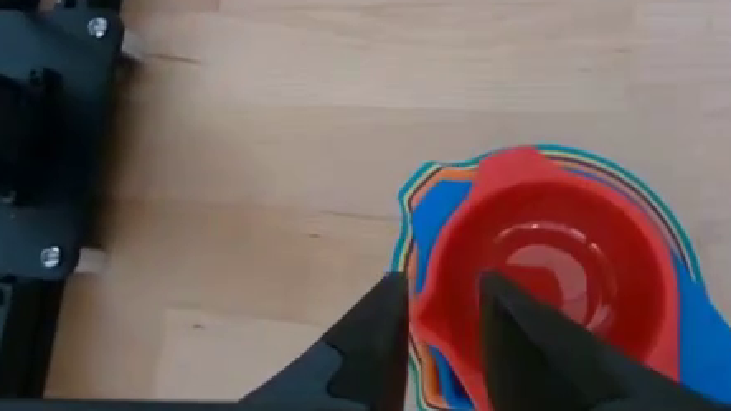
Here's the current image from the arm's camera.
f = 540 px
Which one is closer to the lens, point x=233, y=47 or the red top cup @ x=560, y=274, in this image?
The red top cup @ x=560, y=274
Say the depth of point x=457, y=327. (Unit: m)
0.134 m
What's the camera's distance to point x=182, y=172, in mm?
256 mm
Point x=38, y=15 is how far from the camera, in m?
0.260 m
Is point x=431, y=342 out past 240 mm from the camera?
No
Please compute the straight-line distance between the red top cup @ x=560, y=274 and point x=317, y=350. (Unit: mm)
87 mm
